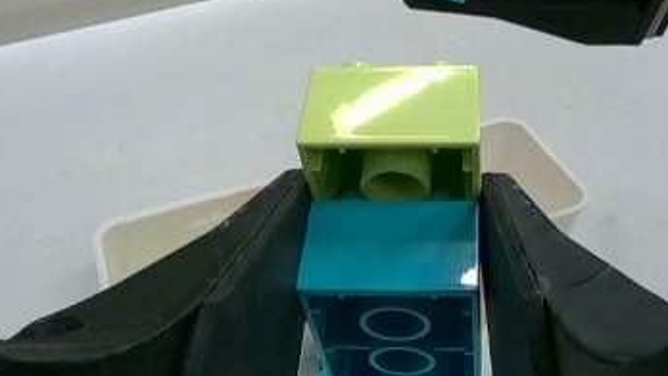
Is the yellow-green lego @ (x=388, y=131) too wide to fit in the gripper, which opens to 8 centimetres?
No.
Which side of the image would the yellow-green lego @ (x=388, y=131) move toward on its way to the white tray @ (x=129, y=242), the left or the right?
Left.
To get the yellow-green lego @ (x=388, y=131) onto the cyan-blue lego @ (x=388, y=277), is the required image direction down or up?
Down.
Which is it for the yellow-green lego @ (x=388, y=131) to reach the white tray @ (x=129, y=242): farther from the camera, or closer to it?
Farther.
I need the cyan-blue lego @ (x=388, y=277) at the white tray @ (x=129, y=242). Do I move it left or right in the picture?
Left.
Toward the cyan-blue lego @ (x=388, y=277): does the white tray @ (x=129, y=242) go closer to the camera or farther from the camera?
Closer.
Within the camera frame, is the yellow-green lego @ (x=388, y=131) situated up or down from the white tray @ (x=129, y=242)?
Up.
